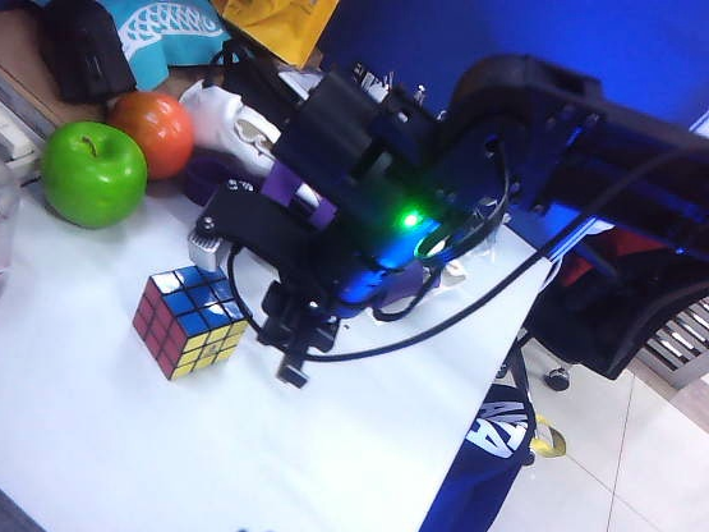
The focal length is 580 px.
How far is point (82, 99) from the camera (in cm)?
51.8
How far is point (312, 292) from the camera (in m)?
0.378
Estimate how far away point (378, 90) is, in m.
0.674
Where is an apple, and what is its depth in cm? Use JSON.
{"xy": [93, 166], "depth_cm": 43.8}
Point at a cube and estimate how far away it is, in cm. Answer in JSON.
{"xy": [190, 325], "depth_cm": 39.6}
